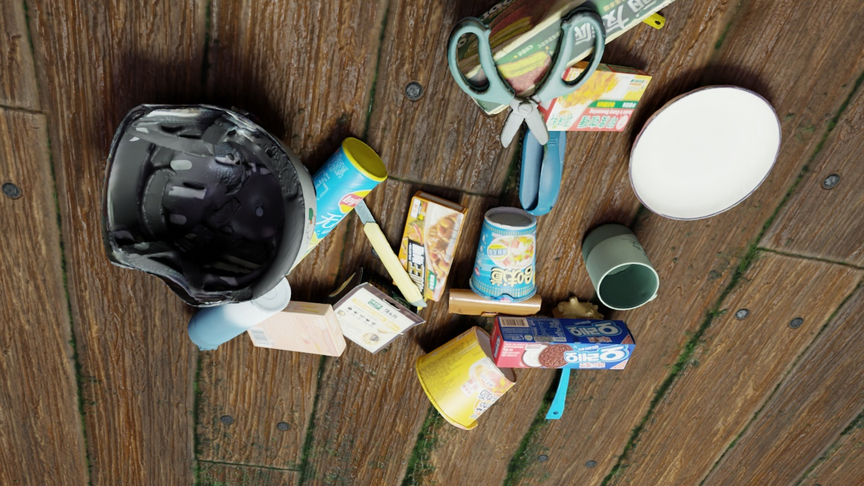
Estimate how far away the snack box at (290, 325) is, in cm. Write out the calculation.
Edges: (246, 331), (346, 343)
True size across the view ≈ 15.1 cm
Size in pixels = √((346 - 246)² + (343 - 331)²) = 101 px
Focal length ≈ 620 px
Distance = focal length × true size / size in pixels = 620 × 15.1 / 101 = 92.7 cm
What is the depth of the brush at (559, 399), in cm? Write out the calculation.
Edges: (595, 304), (547, 419)
True size across the view ≈ 20.5 cm
Size in pixels = √((595 - 547)² + (419 - 304)²) = 125 px
Distance = focal length × true size / size in pixels = 620 × 20.5 / 125 = 101.7 cm
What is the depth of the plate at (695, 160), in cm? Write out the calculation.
Edges: (630, 153), (777, 153)
True size across the view ≈ 19.4 cm
Size in pixels = 777 - 630 = 147 px
Distance = focal length × true size / size in pixels = 620 × 19.4 / 147 = 81.8 cm
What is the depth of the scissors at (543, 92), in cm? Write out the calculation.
Edges: (446, 56), (602, 56)
True size across the view ≈ 15.7 cm
Size in pixels = 602 - 446 = 156 px
Distance = focal length × true size / size in pixels = 620 × 15.7 / 156 = 62.4 cm
